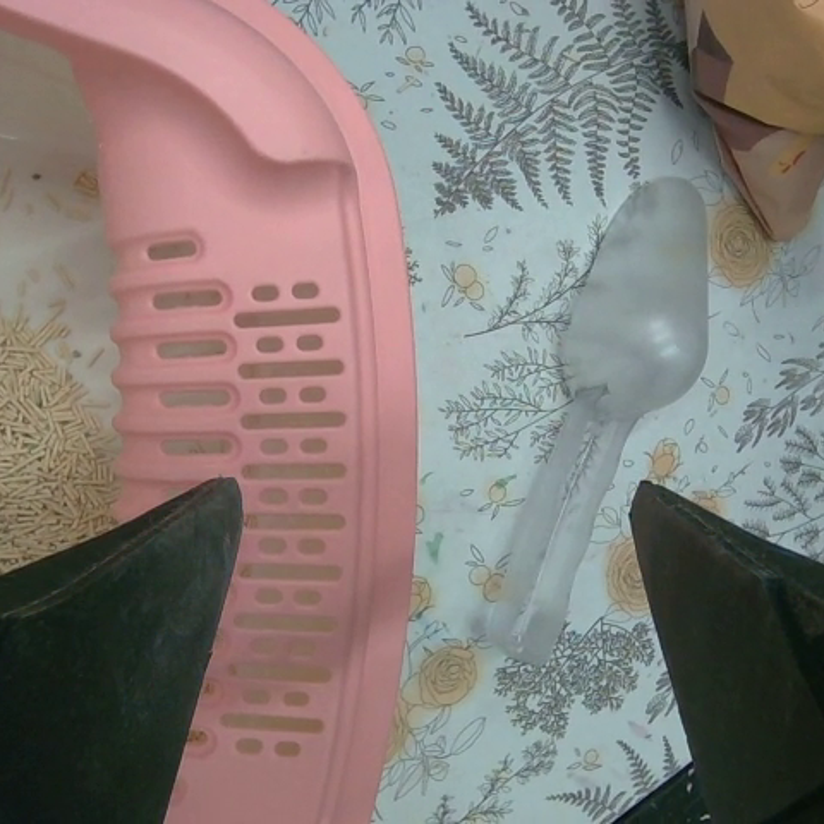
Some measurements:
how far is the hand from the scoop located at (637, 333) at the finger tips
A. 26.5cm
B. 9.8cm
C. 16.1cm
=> C
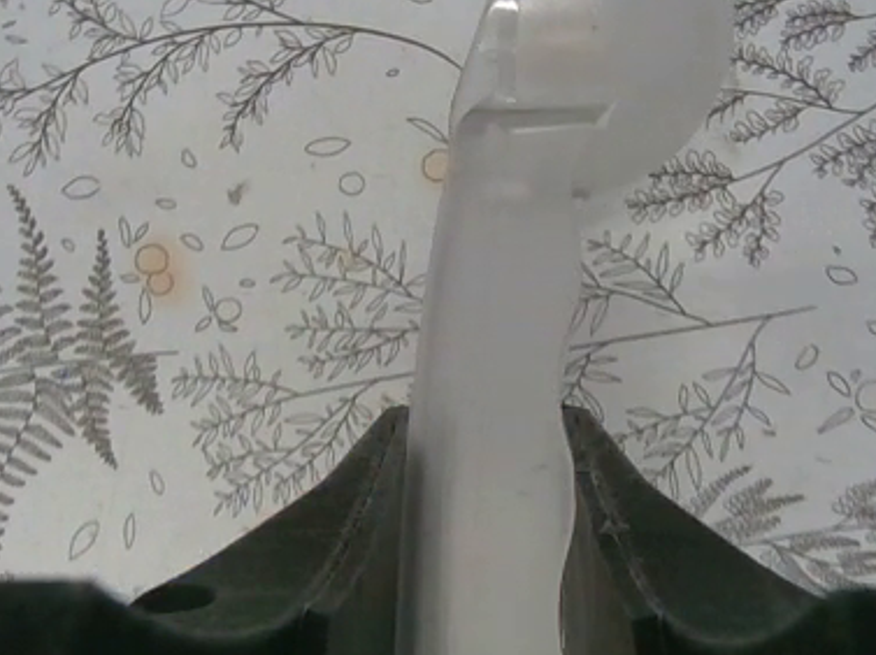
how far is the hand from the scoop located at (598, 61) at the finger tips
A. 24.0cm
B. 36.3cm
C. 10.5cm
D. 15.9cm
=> C
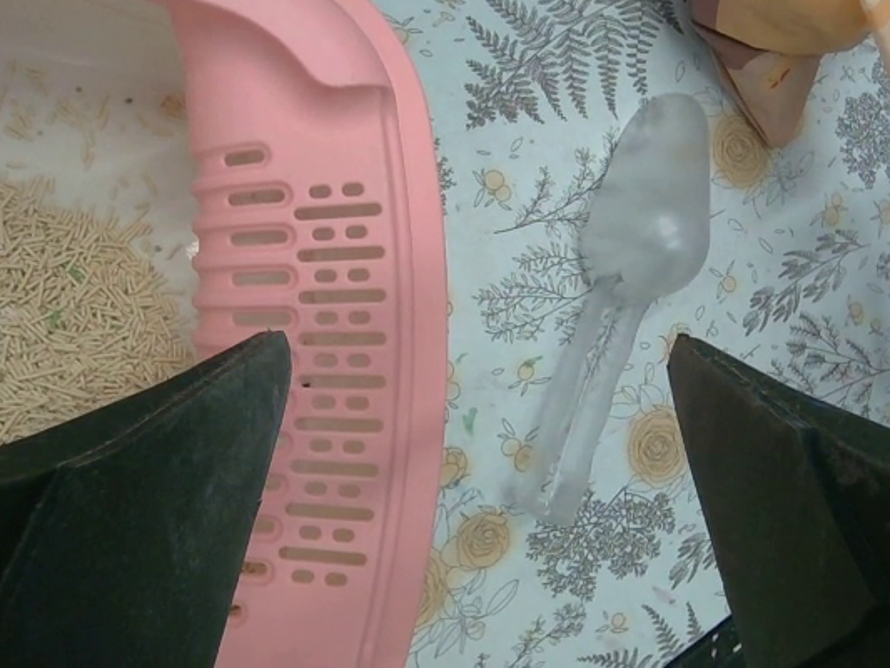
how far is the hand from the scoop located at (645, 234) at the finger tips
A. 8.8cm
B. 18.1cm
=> B
